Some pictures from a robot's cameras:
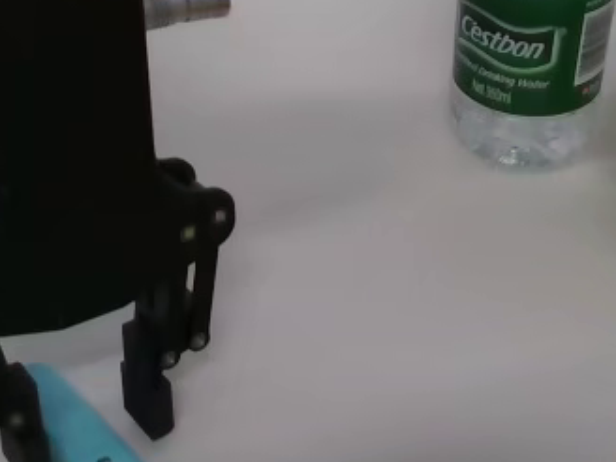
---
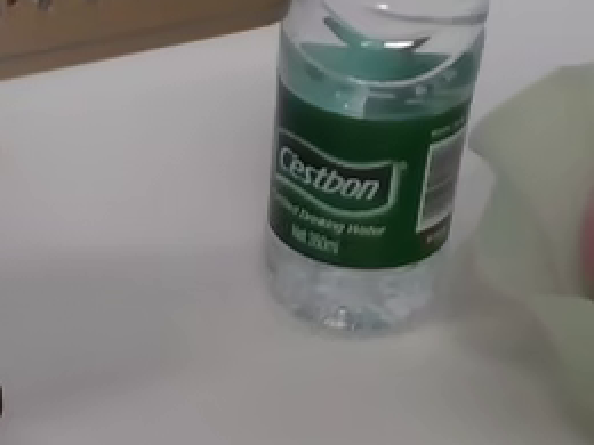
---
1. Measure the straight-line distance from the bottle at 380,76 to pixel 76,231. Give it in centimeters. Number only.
14.6
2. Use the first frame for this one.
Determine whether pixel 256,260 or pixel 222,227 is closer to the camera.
pixel 222,227
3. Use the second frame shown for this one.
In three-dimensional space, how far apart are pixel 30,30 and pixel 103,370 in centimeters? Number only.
21.4
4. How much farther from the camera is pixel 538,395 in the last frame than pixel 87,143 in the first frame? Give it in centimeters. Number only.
16.7
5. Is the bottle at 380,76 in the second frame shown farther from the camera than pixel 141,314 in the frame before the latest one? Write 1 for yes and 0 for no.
1
